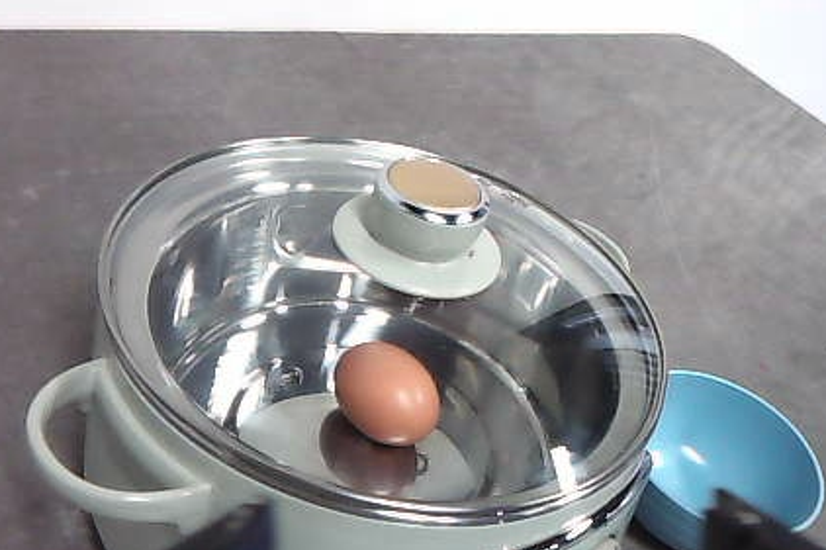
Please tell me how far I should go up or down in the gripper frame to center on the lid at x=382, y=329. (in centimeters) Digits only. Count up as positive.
-8.8
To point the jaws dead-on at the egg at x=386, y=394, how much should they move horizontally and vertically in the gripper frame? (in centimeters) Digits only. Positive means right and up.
(-4.9, -9.4)
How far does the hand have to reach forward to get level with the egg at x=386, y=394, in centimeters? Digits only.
25.9
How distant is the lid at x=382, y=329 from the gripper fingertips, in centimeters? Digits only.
34.9
